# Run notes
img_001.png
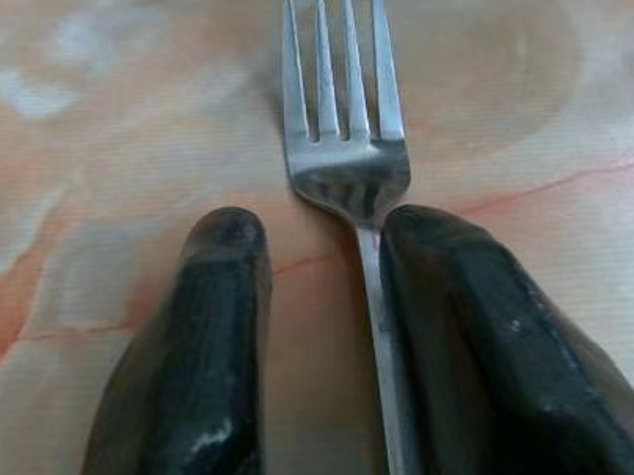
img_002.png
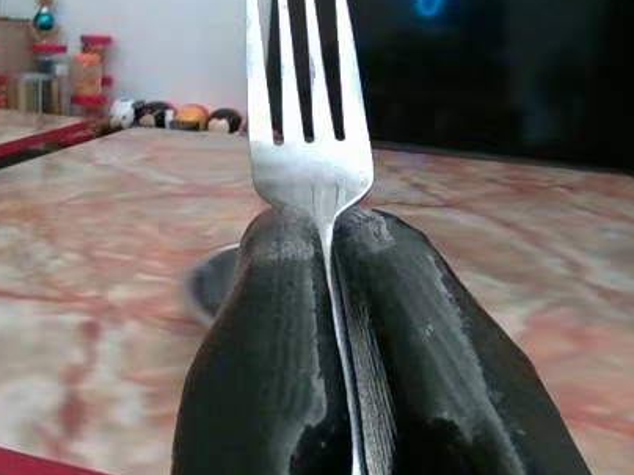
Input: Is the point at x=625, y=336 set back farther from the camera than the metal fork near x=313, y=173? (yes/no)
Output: Yes
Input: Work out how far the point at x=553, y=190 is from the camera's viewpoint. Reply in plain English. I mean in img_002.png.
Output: The point at x=553, y=190 sits 0.91 meters from the camera.
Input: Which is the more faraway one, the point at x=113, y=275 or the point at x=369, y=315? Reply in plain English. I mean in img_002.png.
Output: Of the point at x=113, y=275 and the point at x=369, y=315, the more distant from the viewpoint is the point at x=113, y=275.
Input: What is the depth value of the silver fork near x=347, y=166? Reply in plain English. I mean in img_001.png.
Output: The camera depth at the silver fork near x=347, y=166 is 0.12 meters.
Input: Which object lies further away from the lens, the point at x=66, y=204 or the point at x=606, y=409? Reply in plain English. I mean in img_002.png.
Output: Of the point at x=66, y=204 and the point at x=606, y=409, the one sitting further away is the point at x=66, y=204.
